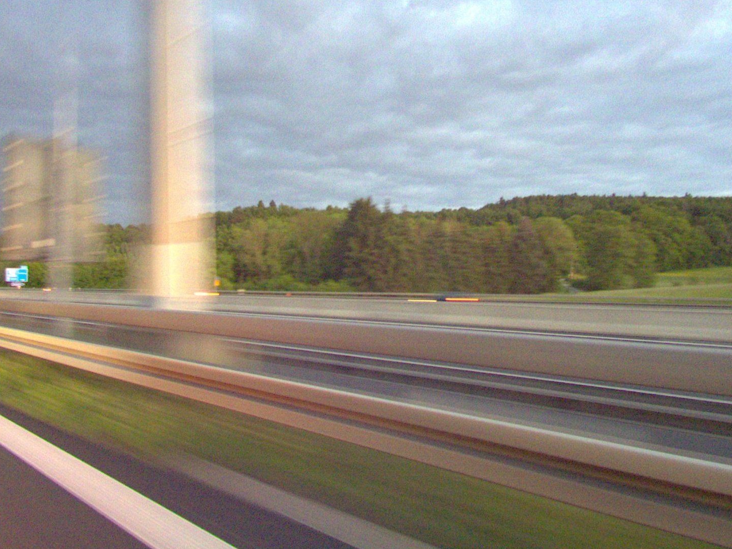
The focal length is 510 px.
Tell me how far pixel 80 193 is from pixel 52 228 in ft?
3.12

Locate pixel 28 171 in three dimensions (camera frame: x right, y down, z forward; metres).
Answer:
(-6.86, -2.02, 9.93)

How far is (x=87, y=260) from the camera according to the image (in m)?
10.9

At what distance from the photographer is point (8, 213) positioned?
31.7 feet

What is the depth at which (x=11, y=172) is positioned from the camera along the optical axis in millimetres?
9755

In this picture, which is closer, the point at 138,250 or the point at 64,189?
the point at 138,250

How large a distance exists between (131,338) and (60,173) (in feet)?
12.3

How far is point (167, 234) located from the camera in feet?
23.9

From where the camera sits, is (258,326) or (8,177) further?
(8,177)

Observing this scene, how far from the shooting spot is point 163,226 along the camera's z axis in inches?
291

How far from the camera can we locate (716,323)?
49.8ft

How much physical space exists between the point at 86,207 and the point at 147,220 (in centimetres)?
427

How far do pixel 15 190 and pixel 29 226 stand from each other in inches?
28.3

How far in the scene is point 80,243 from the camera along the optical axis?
35.2 feet

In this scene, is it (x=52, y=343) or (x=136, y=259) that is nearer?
(x=136, y=259)

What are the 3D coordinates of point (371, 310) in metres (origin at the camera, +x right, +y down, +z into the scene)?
(0.21, 1.62, 23.16)

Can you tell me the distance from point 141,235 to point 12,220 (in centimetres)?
404

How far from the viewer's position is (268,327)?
8.31 m

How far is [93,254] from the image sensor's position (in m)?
11.0

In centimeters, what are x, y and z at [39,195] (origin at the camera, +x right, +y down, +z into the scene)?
(-675, -158, 1011)

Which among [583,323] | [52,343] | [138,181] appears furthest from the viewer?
[583,323]

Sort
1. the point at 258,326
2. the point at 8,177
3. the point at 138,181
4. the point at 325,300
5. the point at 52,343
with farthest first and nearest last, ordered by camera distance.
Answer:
the point at 325,300 > the point at 52,343 > the point at 8,177 > the point at 258,326 > the point at 138,181

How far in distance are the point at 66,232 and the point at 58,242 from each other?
45 cm
